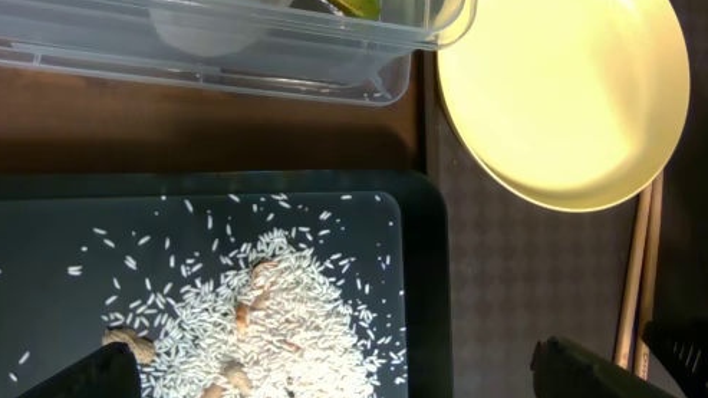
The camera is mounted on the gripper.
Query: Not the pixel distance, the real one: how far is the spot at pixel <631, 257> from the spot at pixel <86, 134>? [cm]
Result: 35.4
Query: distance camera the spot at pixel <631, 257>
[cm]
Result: 33.0
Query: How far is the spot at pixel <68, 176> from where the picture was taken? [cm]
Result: 22.5
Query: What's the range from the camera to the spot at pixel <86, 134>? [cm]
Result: 24.2
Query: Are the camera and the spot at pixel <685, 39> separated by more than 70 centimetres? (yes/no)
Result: no
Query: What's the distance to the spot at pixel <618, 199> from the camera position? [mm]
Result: 309
